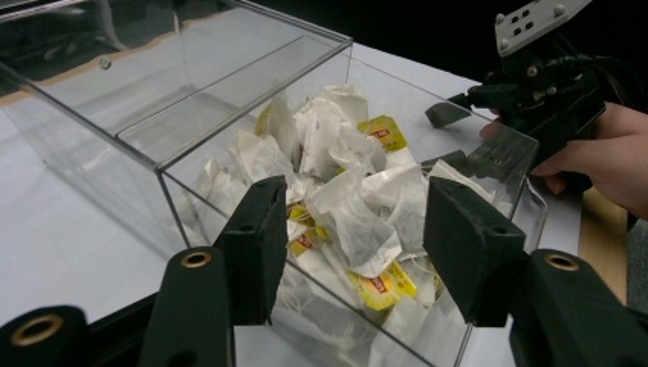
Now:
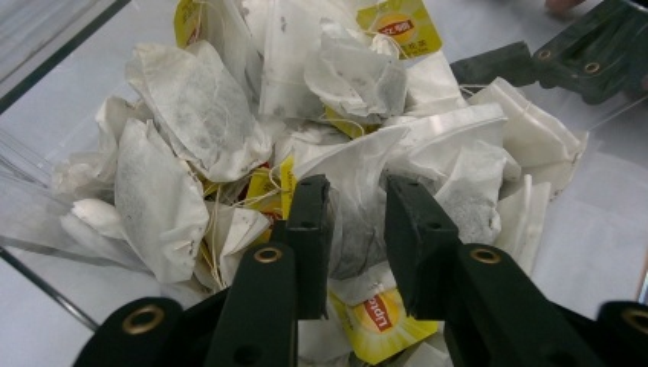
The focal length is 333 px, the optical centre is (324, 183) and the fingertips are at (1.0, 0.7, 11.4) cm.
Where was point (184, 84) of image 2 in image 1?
[257, 153]
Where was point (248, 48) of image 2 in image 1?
[295, 139]
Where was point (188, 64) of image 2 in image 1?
[260, 144]
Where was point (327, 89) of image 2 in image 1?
[341, 156]
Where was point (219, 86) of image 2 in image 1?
[277, 156]
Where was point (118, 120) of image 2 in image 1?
[214, 171]
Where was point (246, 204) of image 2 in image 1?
[290, 219]
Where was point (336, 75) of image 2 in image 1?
[347, 149]
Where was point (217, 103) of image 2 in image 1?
[276, 164]
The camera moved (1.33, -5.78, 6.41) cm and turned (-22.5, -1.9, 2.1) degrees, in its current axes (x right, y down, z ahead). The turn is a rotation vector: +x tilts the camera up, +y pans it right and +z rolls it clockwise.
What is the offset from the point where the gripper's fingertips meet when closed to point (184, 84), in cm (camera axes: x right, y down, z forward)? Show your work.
Same point in image 1: (257, 153)
Lens distortion: small
Without the rotation = (257, 153) rotated by (22.5, 1.9, -2.1) degrees = (257, 12)
Disparity in x = 257 − 184 = 73 px
Pixels from centre = 257 − 324 = -67 px
Depth = (focal length × move right − pixels from centre × move ahead) ÷ disparity = (333 × 1.33 − (-67) × 6.41) ÷ 73 = (442.89 − (-429.47)) ÷ 73 = 872.36 ÷ 73 = 12.0 cm
Right of the camera = (x − centre x) × depth ÷ focal length = (184 − 324) × 12.0 ÷ 333 = -5.0 cm
Down from the camera = (y − centre y) × depth ÷ focal length = (84 − 183) × 12.0 ÷ 333 = -3.6 cm
From the fingertips = (right, down, depth) − fingertips = (-5.0, -3.6, 12.0) − (1.0, 0.7, 11.4) = (-6.0, -4.3, 0.6) cm
If I closed now, would that point be between the fingertips? no
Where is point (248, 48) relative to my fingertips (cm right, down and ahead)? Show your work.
Same point in image 1: (295, 139)
Lens distortion: small
Without the rotation = (295, 139) rotated by (22.5, 1.9, -2.1) degrees = (298, -8)
Disparity in y = -8 − 48 = -56 px
Pixels from centre = -8 − 183 = -191 px
Depth = (focal length × move down − pixels from centre × move ahead) ÷ disparity = (333 × (-5.78) − (-191) × 6.41) ÷ (-56) = (-1924.74 − (-1224.31)) ÷ (-56) = -700.43 ÷ (-56) = 12.5 cm
Right of the camera = (x − centre x) × depth ÷ focal length = (248 − 324) × 12.5 ÷ 333 = -2.9 cm
Down from the camera = (y − centre y) × depth ÷ focal length = (48 − 183) × 12.5 ÷ 333 = -5.1 cm
From the fingertips = (right, down, depth) − fingertips = (-2.9, -5.1, 12.5) − (1.0, 0.7, 11.4) = (-3.9, -5.8, 1.1) cm
If I closed now, would that point be between the fingertips? no
